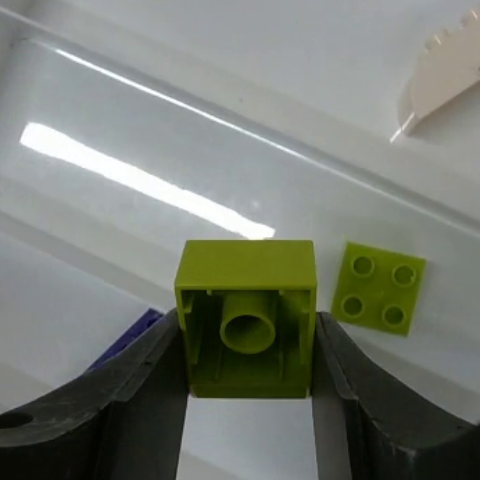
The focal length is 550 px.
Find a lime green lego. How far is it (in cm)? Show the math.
Pixel: (246, 292)
Edges: (246, 240), (246, 397)
Size in the image = 397 - 240 = 157 px
True size ≈ 3.9 cm
Distance = focal length × true size / size in the image = 550 × 3.9 / 157 = 13.7 cm
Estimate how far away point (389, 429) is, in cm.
7.0
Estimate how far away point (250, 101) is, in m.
0.231
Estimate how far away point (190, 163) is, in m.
0.235
